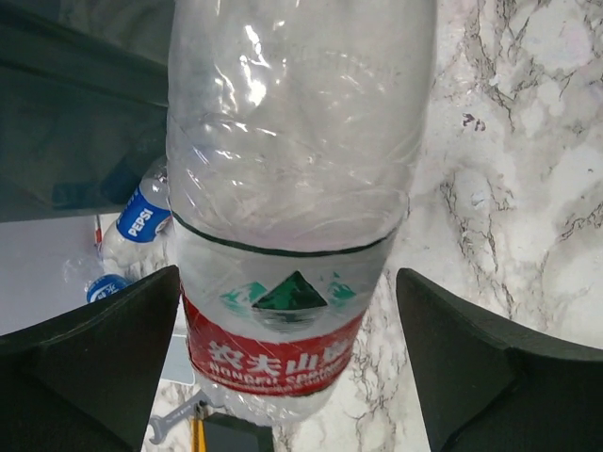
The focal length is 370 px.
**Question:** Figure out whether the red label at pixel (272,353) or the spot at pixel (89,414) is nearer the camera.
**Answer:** The spot at pixel (89,414)

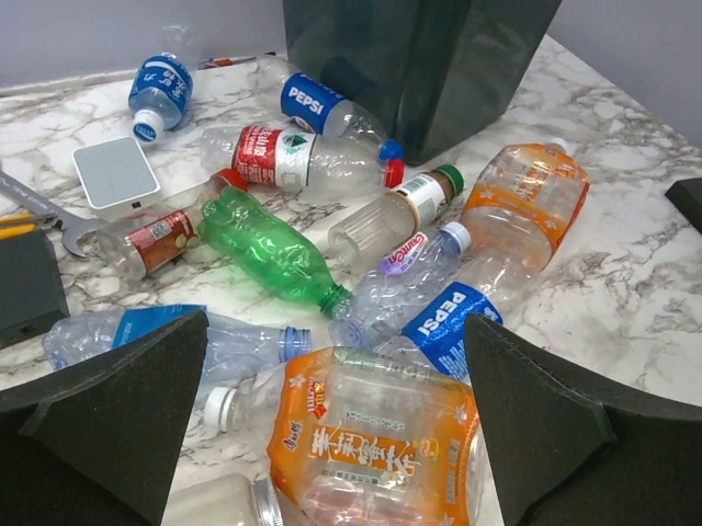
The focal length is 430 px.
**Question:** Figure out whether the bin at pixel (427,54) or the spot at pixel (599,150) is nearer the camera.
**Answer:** The bin at pixel (427,54)

